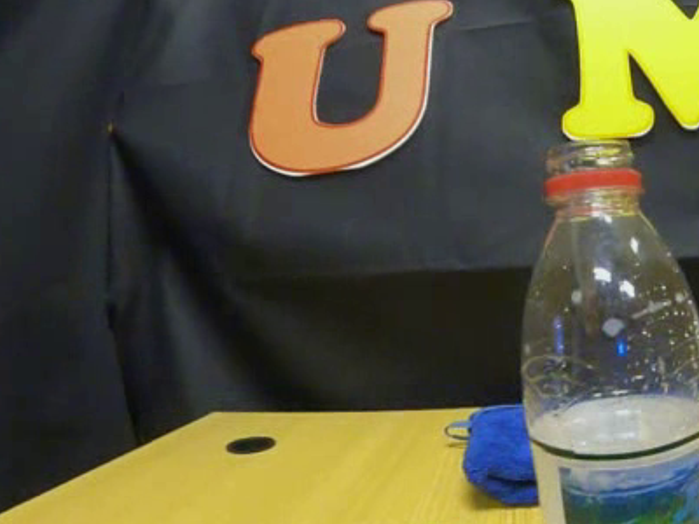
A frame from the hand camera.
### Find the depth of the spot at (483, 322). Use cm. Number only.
59.6

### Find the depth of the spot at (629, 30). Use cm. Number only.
55.0

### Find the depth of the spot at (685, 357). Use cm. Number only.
12.8

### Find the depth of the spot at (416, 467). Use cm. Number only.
42.5

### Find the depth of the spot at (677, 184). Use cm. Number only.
51.2

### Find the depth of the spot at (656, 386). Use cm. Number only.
12.7

